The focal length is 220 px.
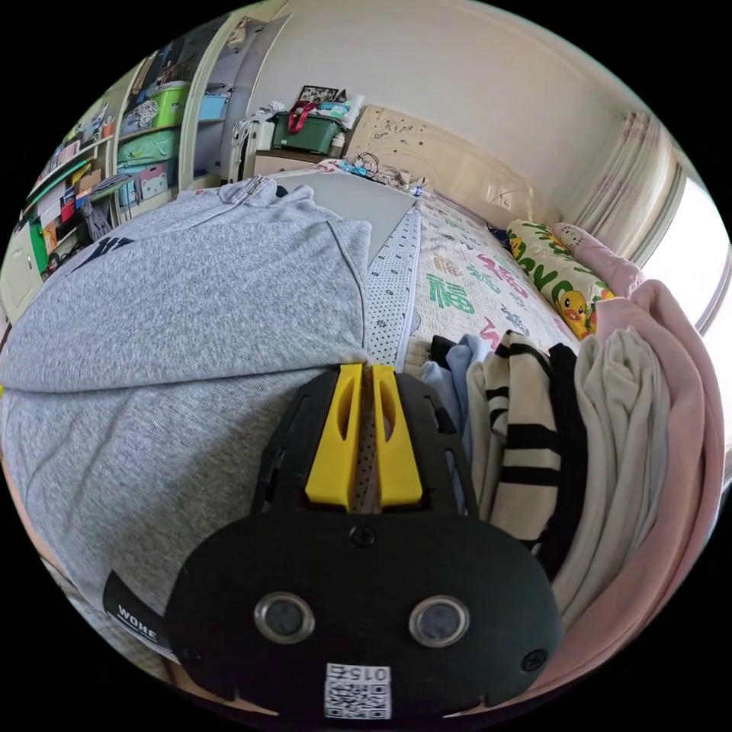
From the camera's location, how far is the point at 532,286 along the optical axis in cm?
82.1

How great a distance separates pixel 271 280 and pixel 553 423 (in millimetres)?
283

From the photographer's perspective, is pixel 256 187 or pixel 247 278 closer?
pixel 247 278

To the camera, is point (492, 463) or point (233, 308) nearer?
point (492, 463)

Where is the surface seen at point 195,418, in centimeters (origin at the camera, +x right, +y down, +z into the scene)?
(-10.5, 3.0, 10.8)

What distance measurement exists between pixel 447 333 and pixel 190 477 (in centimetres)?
32.4

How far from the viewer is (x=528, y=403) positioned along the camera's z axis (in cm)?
11.2

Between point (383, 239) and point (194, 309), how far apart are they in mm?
390

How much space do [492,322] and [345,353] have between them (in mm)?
346

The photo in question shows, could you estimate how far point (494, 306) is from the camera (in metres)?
0.42

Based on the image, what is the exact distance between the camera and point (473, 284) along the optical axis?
448 mm

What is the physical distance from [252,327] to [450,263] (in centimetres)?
50.1

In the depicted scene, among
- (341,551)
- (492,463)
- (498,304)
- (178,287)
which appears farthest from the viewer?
(498,304)

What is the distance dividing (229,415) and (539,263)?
4.702 feet

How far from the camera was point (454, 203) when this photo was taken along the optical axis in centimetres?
145.5

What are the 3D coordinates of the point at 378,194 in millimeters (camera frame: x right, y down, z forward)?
(62, -759, 754)

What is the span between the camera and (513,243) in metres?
1.11

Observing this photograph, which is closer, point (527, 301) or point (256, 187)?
point (256, 187)

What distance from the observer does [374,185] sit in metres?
0.91

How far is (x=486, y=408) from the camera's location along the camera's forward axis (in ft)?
0.50

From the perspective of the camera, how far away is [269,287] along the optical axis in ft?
0.67

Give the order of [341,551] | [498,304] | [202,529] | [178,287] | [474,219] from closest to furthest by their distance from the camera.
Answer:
[341,551]
[202,529]
[178,287]
[498,304]
[474,219]

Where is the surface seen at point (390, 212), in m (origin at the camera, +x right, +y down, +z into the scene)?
(0.085, -0.506, 0.587)
